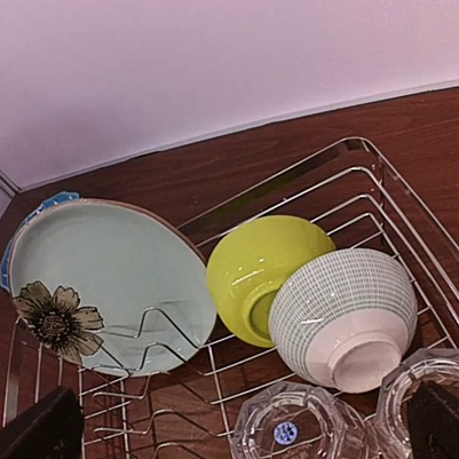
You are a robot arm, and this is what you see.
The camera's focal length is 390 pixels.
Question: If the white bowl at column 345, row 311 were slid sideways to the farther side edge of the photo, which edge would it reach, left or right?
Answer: left

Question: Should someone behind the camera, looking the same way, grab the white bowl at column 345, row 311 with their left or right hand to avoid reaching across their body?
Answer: right

